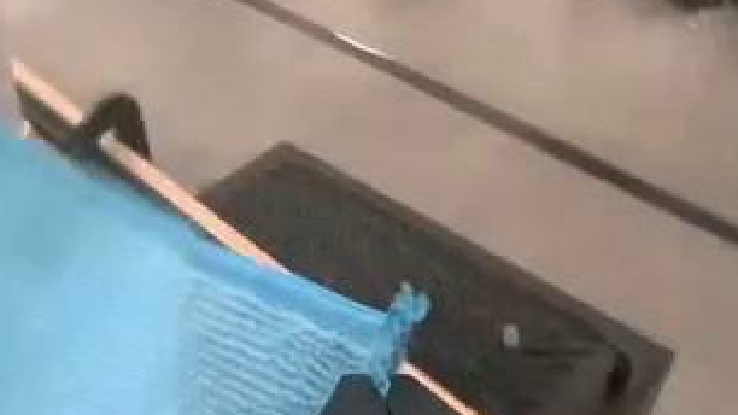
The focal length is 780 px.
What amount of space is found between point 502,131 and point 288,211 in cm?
124.3

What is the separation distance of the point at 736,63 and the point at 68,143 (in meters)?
2.241

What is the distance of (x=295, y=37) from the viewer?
250.6 cm

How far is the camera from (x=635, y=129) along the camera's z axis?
2.161m

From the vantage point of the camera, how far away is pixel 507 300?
0.892 metres

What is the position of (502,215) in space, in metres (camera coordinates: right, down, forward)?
(0.307, 0.023, 1.870)

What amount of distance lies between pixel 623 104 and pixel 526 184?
0.470 meters

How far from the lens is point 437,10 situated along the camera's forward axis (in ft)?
8.753

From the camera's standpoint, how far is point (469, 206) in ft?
6.231

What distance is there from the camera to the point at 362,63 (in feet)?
7.860

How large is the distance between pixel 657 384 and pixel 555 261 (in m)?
0.930

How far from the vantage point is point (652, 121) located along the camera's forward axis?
218.2cm

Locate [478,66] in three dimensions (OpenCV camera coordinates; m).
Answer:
(0.317, -0.412, 2.397)

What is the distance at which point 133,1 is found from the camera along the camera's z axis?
2.685 metres

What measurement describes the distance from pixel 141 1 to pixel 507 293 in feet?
7.122

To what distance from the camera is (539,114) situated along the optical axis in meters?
2.209

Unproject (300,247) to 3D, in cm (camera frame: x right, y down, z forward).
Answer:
(-8.5, 4.9, 95.2)

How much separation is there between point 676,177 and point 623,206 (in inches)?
7.42
